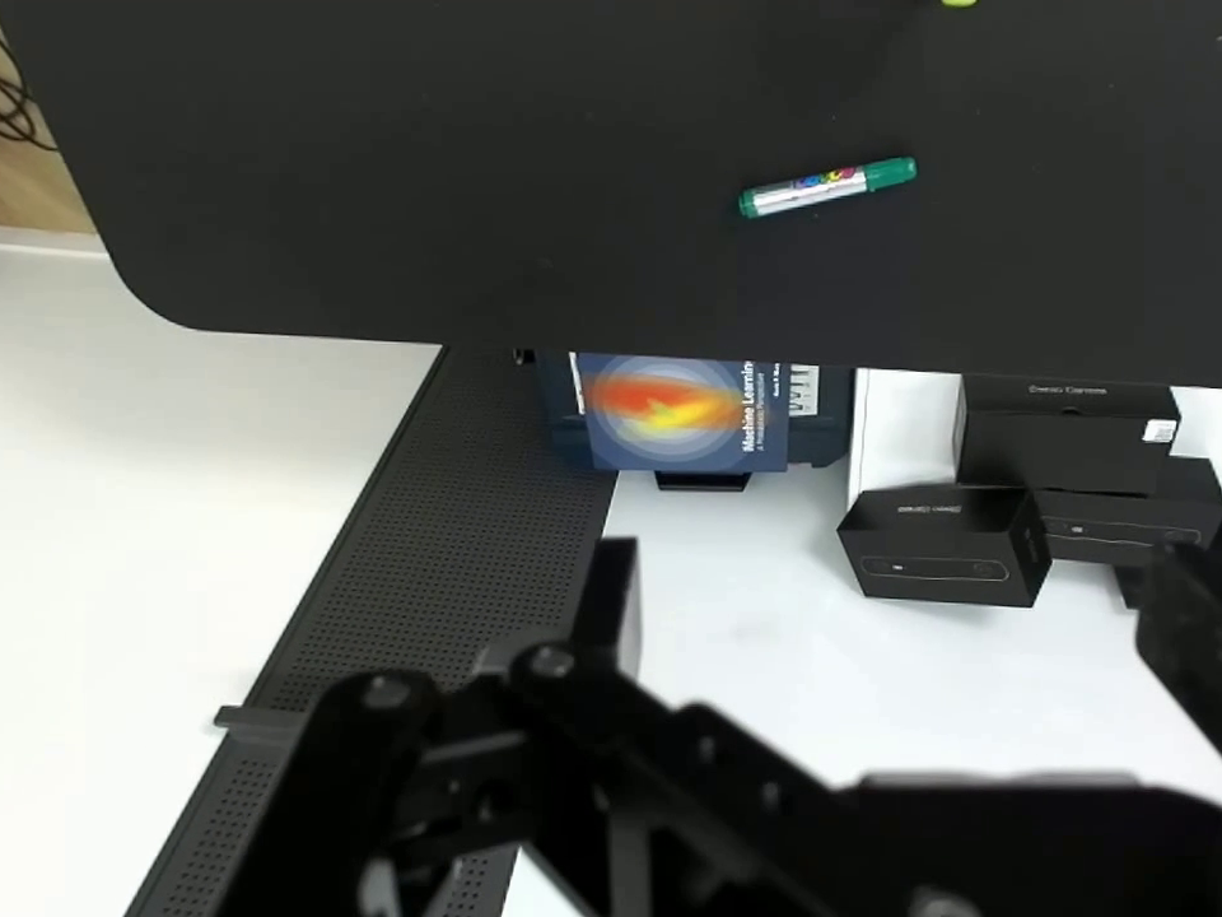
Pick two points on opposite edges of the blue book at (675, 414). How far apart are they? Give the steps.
True span ≈ 23.4 cm
Endpoints: (584, 410), (787, 419)
Span in pixels = sqrt((787 - 584)^2 + (419 - 410)^2) = 203 px
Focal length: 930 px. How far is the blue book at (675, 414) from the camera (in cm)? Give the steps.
Depth = focal length * true span / span in pixels = 930 * 23.4 / 203 = 107.2 cm
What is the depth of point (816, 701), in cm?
99.9
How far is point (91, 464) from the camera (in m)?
1.222
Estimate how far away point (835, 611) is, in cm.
108.2
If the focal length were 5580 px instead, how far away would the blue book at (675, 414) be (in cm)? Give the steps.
Depth = focal length * true span / span in pixels = 5580 * 23.4 / 203 = 643.2 cm
